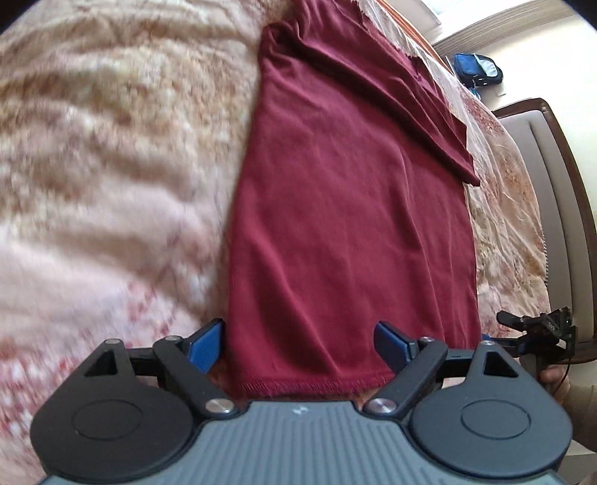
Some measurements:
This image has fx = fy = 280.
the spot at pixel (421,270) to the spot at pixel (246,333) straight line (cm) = 18
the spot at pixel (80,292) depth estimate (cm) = 8
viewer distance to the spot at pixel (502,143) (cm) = 70
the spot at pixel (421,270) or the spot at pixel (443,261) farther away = spot at pixel (443,261)
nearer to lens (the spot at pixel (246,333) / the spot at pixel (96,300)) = spot at pixel (96,300)
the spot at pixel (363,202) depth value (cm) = 22
